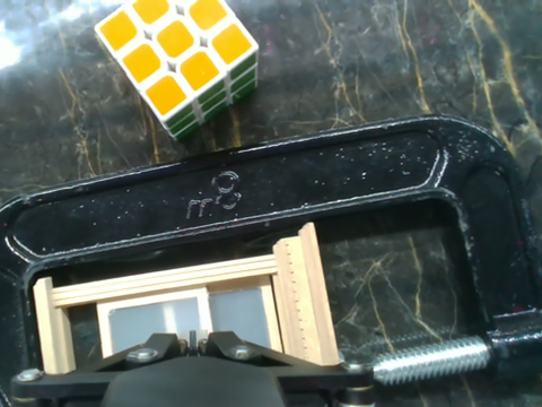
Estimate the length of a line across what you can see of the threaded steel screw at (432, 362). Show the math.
Physical size ≈ 1.5 cm
Edges: (429, 345), (435, 377)
Size in pixels = √((435 - 429)² + (377 - 345)²) = 33 px
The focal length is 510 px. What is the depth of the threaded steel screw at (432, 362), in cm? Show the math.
Distance from the camera = focal length · physical size / size in pixels = 510 · 1.5 / 33 = 23.2 cm
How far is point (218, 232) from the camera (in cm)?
25.9
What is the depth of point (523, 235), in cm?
24.7
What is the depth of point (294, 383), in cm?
11.7
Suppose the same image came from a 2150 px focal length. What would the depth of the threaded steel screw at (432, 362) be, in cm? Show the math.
Distance from the camera = focal length · physical size / size in pixels = 2150 · 1.5 / 33 = 97.7 cm
